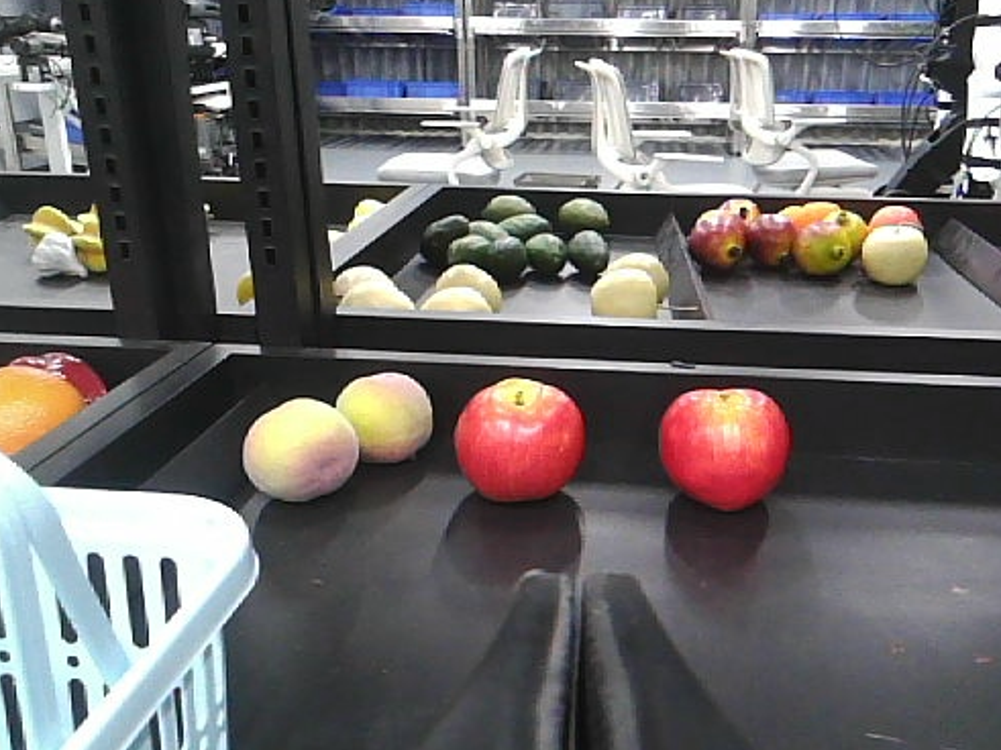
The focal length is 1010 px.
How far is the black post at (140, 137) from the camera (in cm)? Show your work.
Actual size ≈ 9.1 cm
Opposite edges: (85, 146), (194, 129)
Apparent size = sqrt((194 - 85)^2 + (146 - 129)^2) = 110 px
Depth = focal length * actual size / apparent size = 1010 * 9.1 / 110 = 83.6 cm
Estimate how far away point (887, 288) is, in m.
1.342
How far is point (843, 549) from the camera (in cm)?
70.4
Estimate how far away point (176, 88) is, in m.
0.881
